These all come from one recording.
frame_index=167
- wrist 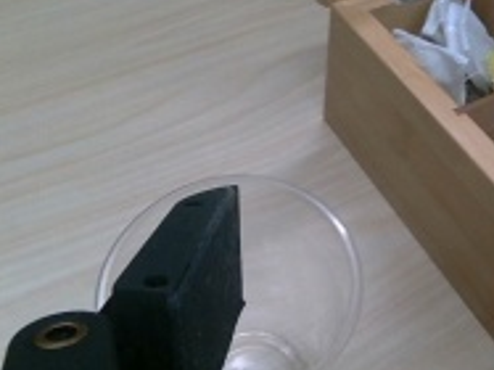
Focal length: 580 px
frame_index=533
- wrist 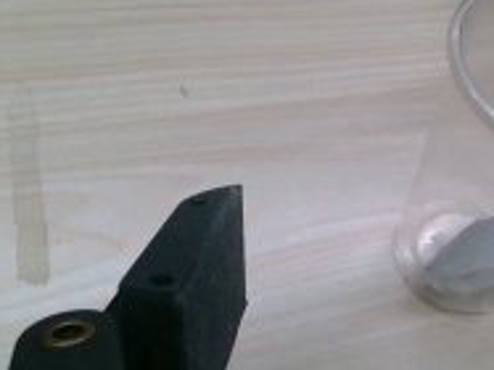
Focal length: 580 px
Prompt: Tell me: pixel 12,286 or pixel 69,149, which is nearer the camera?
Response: pixel 12,286

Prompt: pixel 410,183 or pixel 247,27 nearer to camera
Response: pixel 410,183

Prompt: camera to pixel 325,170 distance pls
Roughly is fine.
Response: ~223 millimeters

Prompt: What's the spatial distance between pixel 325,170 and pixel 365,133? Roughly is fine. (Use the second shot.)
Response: ~27 millimeters

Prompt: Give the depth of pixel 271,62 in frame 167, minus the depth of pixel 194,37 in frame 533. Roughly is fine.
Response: 81 millimeters

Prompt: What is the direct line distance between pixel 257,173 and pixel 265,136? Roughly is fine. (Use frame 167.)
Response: ~25 millimeters

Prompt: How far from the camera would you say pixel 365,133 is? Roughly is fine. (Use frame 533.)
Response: ~234 millimeters

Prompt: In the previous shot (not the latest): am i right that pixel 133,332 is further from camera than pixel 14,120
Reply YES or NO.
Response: NO

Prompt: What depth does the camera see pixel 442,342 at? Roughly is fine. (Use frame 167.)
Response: ~234 millimeters

